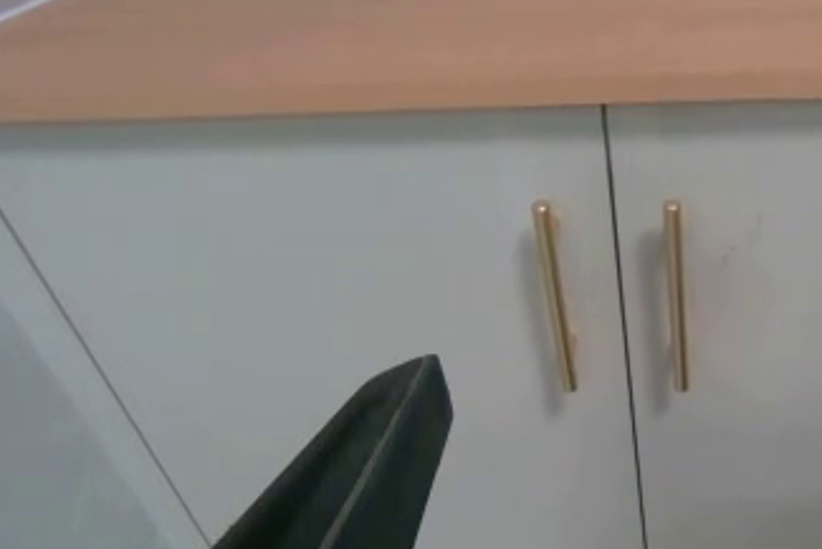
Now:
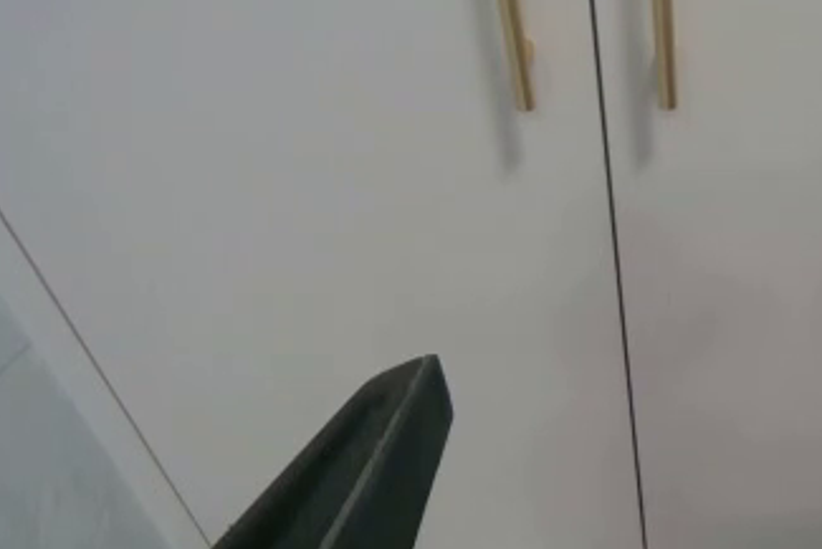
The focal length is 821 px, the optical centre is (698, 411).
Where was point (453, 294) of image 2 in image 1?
[504, 498]
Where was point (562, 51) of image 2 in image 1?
[598, 344]
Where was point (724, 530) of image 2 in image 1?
out of view
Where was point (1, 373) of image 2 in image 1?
out of view
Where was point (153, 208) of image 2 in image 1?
[266, 445]
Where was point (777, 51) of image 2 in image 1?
[767, 343]
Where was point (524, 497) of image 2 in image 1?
out of view
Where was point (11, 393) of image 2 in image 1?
out of view
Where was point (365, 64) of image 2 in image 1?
[443, 354]
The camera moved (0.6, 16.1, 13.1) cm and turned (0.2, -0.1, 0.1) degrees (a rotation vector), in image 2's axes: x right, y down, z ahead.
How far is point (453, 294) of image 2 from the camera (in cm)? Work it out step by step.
In image 1: (504, 498)
Lens distortion: small
Corrected for the turn = (504, 498) rotated by (-0.2, 0.1, -0.1) degrees = (506, 501)
Shift in y = 501 − 294 = 207 px
Pixels from centre = 501 − 411 = 90 px
Depth = (focal length × move down − pixels from centre × move ahead) ÷ shift = (821 × 16.1 − 90 × 13.1) ÷ 207 = (13218.1 − 1179) ÷ 207 = 12039.1 ÷ 207 = 58.2 cm
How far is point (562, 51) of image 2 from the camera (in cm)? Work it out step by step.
In image 1: (598, 344)
Lens distortion: small
Corrected for the turn = (598, 344) rotated by (-0.2, 0.1, -0.1) degrees = (599, 347)
Shift in y = 347 − 51 = 296 px
Pixels from centre = 347 − 411 = -64 px
Depth = (focal length × move down − pixels from centre × move ahead) ÷ shift = (821 × 16.1 − (-64) × 13.1) ÷ 296 = (13218.1 − (-838.4)) ÷ 296 = 14056.5 ÷ 296 = 47.5 cm
